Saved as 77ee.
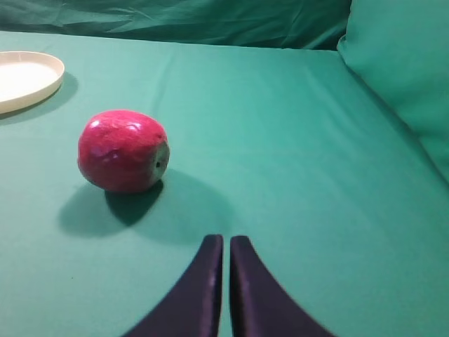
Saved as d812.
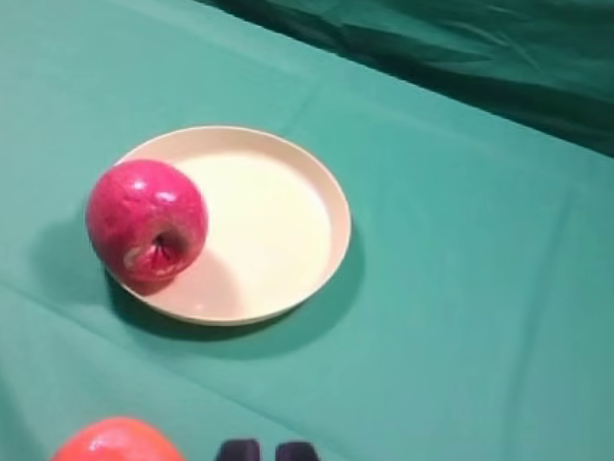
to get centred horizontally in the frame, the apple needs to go right.
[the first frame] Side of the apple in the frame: left.
